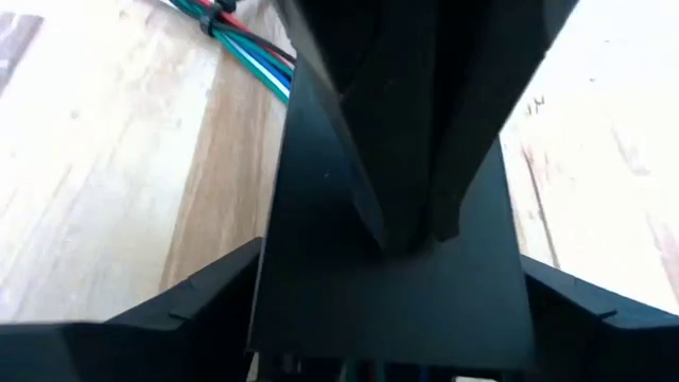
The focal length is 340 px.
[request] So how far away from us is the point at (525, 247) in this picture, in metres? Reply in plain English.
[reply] The depth is 0.113 m.
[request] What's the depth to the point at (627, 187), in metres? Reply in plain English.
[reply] Its depth is about 0.131 m.
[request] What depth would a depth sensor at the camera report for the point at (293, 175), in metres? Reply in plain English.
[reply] Its depth is about 0.078 m.
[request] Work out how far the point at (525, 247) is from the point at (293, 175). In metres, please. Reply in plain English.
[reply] The distance is about 0.083 m.
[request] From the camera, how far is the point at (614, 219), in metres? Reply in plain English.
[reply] 0.124 m, roughly.
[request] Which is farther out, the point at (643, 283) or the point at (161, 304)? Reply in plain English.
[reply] The point at (643, 283), it's more distant.
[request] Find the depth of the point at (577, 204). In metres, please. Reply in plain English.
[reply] Maybe 0.124 m.
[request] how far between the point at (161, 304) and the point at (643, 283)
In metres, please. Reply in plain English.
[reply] roughly 0.146 m
